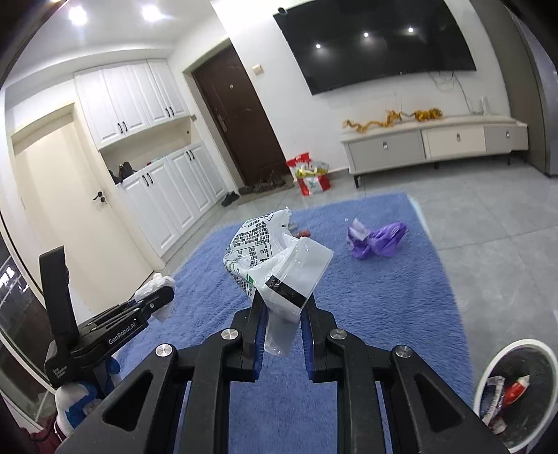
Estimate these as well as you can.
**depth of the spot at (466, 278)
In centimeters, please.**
Roughly 60.4 cm

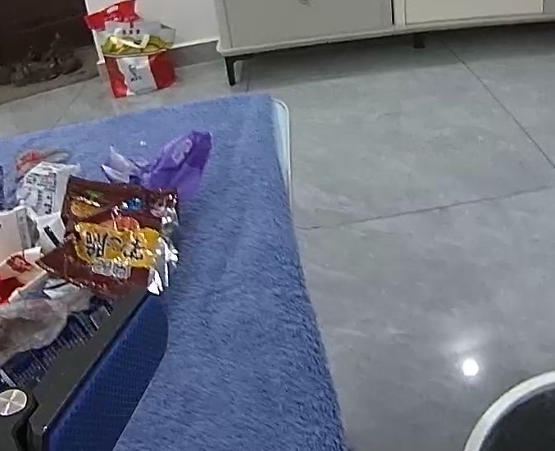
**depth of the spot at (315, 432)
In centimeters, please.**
Roughly 24.7 cm

